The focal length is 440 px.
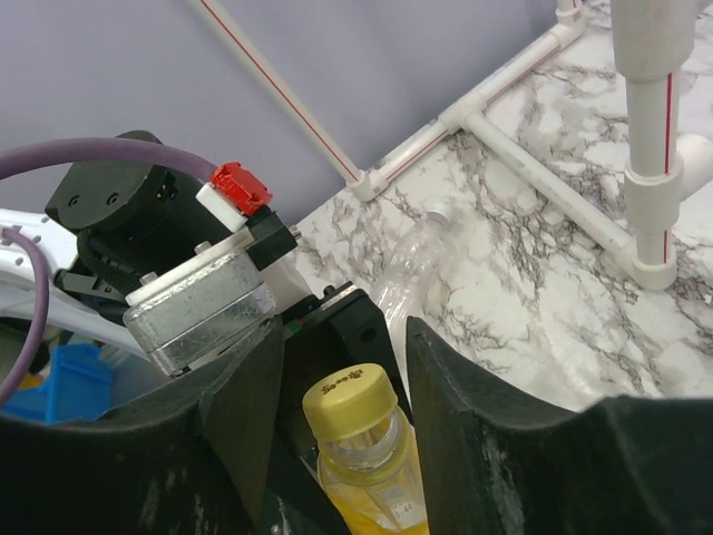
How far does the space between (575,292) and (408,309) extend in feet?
0.616

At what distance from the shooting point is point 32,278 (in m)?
0.288

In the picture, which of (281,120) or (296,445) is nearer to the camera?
(296,445)

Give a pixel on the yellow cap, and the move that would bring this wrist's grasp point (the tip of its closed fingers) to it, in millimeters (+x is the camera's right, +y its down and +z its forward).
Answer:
[354,401], offset (4, 18, -23)

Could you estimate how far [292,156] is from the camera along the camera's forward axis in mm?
717

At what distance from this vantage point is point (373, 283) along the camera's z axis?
0.606m

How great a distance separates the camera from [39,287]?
0.892ft

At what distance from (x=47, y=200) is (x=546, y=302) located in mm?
679

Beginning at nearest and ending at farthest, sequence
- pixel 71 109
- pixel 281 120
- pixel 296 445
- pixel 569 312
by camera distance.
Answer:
pixel 296 445, pixel 569 312, pixel 71 109, pixel 281 120

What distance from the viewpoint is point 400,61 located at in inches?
26.44

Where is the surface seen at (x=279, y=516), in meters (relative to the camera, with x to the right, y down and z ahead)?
(-0.094, 0.286, 0.503)

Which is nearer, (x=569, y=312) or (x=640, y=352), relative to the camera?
(x=640, y=352)

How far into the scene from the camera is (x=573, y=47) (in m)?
0.627

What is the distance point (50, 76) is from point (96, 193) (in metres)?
0.466

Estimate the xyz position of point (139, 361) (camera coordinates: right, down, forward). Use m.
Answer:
(-0.410, 0.170, 0.808)

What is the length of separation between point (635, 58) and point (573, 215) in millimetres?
284

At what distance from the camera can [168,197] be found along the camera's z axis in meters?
0.194

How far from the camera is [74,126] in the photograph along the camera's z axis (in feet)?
1.870
